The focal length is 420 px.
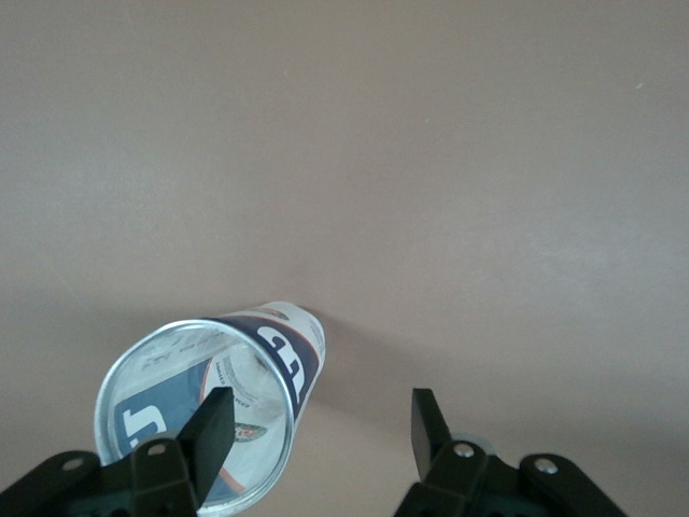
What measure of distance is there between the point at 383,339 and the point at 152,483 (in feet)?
0.895

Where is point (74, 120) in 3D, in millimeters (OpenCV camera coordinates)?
(-250, -131, 378)

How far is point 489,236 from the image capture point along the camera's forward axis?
1.186 feet

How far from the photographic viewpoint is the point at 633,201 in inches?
14.13

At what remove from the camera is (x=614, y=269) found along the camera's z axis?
1.171ft

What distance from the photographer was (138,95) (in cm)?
37.7

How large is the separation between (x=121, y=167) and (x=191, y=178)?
2.58 inches

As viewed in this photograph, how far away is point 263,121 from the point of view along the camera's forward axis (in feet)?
1.222

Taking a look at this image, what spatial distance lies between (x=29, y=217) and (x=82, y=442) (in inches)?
8.16

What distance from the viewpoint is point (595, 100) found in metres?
0.364

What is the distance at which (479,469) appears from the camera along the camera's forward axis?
0.106 m

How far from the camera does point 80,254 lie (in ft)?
1.221

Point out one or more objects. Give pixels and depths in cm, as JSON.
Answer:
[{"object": "can", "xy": [283, 354], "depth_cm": 19.7}]

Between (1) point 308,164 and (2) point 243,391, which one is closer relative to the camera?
(2) point 243,391

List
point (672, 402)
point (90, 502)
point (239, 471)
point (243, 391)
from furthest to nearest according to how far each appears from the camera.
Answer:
point (672, 402)
point (243, 391)
point (239, 471)
point (90, 502)

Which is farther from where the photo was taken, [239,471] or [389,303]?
[389,303]

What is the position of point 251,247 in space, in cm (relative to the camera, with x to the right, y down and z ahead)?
(-8.5, -1.4, 36.8)

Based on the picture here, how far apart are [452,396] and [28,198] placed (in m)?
0.418
